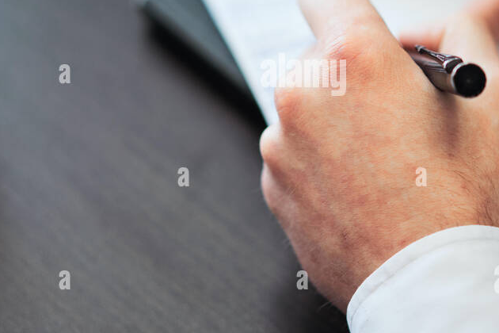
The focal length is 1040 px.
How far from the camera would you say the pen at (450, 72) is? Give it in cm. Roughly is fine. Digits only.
36
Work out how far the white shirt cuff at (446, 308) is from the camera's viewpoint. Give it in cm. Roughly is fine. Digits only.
36
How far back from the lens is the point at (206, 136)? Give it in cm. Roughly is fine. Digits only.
46
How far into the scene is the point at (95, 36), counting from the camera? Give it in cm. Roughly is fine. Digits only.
49
